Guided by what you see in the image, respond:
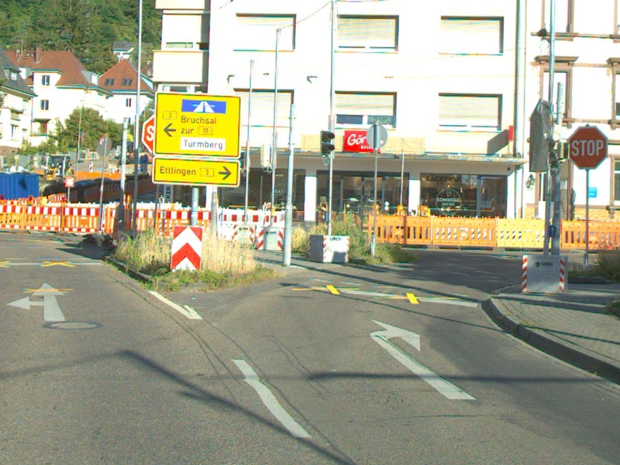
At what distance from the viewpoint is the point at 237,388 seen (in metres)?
8.03

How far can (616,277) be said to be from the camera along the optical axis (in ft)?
64.9

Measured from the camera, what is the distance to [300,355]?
985 cm

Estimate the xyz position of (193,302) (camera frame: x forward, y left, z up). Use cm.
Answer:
(1430, 176, -101)

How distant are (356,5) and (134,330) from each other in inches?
1153

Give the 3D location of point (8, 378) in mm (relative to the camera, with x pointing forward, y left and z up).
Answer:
(8234, 2616, -1205)

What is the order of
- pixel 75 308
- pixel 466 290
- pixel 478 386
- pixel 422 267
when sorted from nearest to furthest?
1. pixel 478 386
2. pixel 75 308
3. pixel 466 290
4. pixel 422 267

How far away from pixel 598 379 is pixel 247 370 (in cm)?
327

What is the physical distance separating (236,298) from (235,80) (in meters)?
25.0

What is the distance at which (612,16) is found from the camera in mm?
38198

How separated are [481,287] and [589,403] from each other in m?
10.3

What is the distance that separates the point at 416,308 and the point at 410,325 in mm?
2126

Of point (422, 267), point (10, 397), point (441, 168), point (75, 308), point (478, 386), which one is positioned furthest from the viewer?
point (441, 168)

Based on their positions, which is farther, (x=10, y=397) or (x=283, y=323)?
(x=283, y=323)

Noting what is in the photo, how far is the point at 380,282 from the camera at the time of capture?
18.4 metres

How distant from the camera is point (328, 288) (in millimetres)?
16670

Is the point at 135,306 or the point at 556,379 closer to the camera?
the point at 556,379

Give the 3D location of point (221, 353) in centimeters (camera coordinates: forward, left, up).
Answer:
(981, 91, -118)

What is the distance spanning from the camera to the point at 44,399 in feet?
24.3

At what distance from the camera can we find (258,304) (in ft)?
46.4

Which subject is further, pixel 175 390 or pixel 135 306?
pixel 135 306

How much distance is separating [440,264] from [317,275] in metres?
5.41

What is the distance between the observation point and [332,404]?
289 inches
